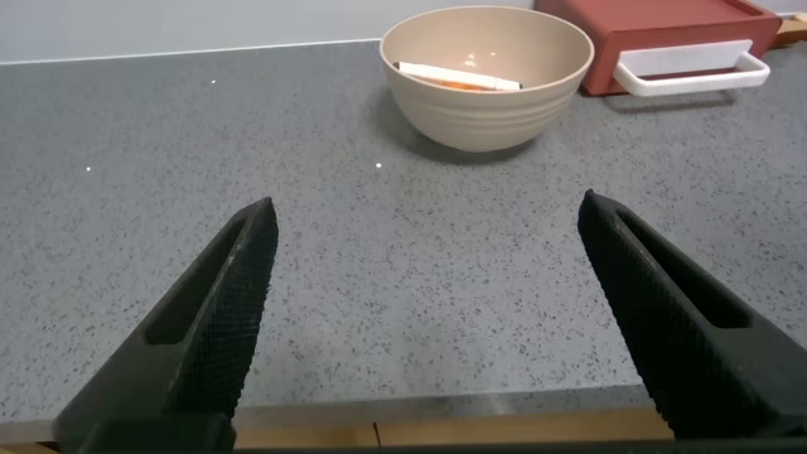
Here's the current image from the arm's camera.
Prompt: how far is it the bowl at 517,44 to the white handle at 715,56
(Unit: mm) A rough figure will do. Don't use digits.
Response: two hundred twenty-eight millimetres

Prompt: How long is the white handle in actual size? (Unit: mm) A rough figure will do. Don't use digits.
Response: one hundred fifty-four millimetres

